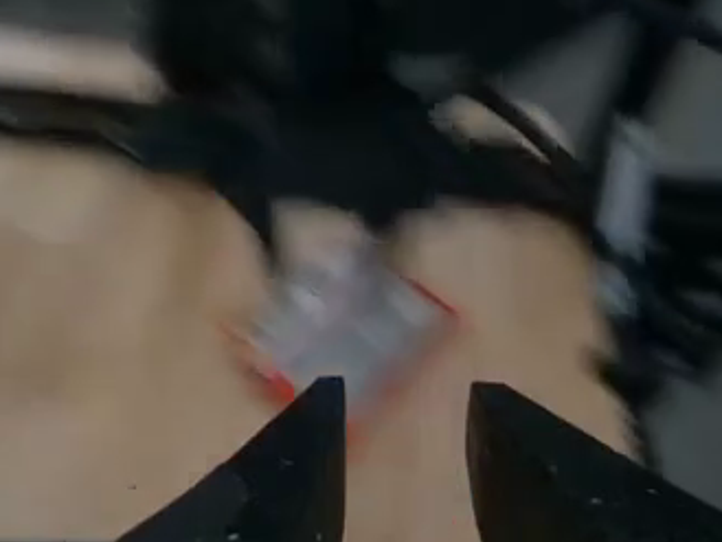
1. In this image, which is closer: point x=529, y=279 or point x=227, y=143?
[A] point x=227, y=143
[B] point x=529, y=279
A
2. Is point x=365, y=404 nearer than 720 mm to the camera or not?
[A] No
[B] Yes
B
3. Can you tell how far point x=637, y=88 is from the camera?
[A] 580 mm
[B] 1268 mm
A
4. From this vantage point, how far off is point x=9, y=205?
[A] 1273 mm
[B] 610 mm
B
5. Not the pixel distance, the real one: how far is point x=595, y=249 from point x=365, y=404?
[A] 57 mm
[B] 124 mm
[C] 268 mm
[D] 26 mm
C
